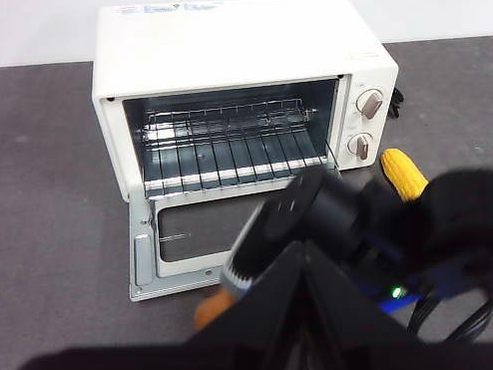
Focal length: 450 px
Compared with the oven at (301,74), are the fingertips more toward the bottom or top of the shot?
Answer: bottom
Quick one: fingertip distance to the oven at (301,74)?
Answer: 430 mm
